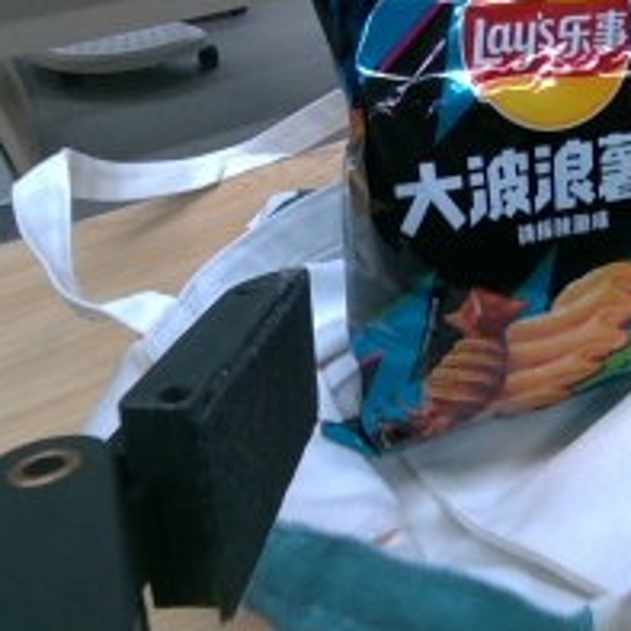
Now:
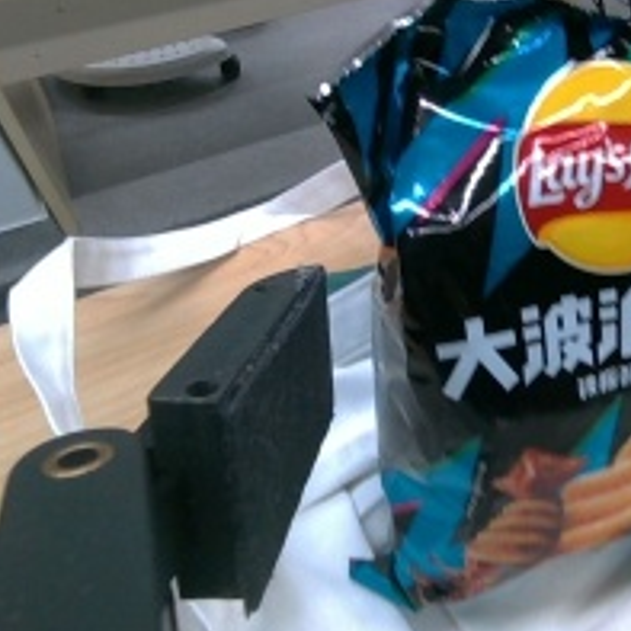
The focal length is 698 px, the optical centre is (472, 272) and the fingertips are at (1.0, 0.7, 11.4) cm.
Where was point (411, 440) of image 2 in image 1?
[375, 289]
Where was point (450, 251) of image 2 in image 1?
[406, 102]
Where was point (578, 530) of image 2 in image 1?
[522, 373]
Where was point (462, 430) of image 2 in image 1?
[418, 265]
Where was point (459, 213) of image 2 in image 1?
[414, 72]
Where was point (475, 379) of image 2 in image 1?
[428, 218]
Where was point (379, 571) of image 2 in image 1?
[348, 428]
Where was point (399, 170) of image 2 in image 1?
[363, 32]
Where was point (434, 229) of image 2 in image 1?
[392, 81]
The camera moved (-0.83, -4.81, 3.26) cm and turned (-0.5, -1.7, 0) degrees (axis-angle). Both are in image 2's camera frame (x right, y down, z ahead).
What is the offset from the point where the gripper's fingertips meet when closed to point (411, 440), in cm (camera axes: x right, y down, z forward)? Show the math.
Same point in image 1: (375, 289)
Lens distortion: small
With the camera's turn undone = (375, 289) rotated by (0.5, 1.7, 0) degrees = (396, 283)
Disparity in y = 283 - 440 = -157 px
Pixels from centre = 283 - 272 = 11 px
Depth = (focal length * move down - pixels from centre * move ahead) / disparity = (698 * (-4.81) - 11 * 3.26) / (-157) = (-3357.38 - 35.86) / (-157) = -3393.24 / (-157) = 21.6 cm
Right of the camera = (x - centre x) * depth / focal length = (411 - 472) * 21.6 / 698 = -1.9 cm
Down from the camera = (y - centre y) * depth / focal length = (440 - 272) * 21.6 / 698 = 5.2 cm
From the fingertips = (right, down, depth) - fingertips = (-1.9, 5.2, 21.6) - (1.0, 0.7, 11.4) = (-2.9, 4.5, 10.2) cm
Would closing now pinch that exact spot? no
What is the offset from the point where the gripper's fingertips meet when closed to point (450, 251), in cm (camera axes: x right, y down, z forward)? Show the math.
Same point in image 1: (406, 102)
Lens distortion: small
With the camera's turn undone = (406, 102) rotated by (0.5, 1.7, 0) degrees = (427, 96)
Disparity in y = 96 - 251 = -155 px
Pixels from centre = 96 - 272 = -176 px
Depth = (focal length * move down - pixels from centre * move ahead) / disparity = (698 * (-4.81) - (-176) * 3.26) / (-155) = (-3357.38 - (-573.76)) / (-155) = -2783.62 / (-155) = 18.0 cm
Right of the camera = (x - centre x) * depth / focal length = (450 - 472) * 18.0 / 698 = -0.6 cm
Down from the camera = (y - centre y) * depth / focal length = (251 - 272) * 18.0 / 698 = -0.5 cm
From the fingertips = (right, down, depth) - fingertips = (-0.6, -0.5, 18.0) - (1.0, 0.7, 11.4) = (-1.6, -1.2, 6.6) cm
Would closing now pinch that exact spot? no
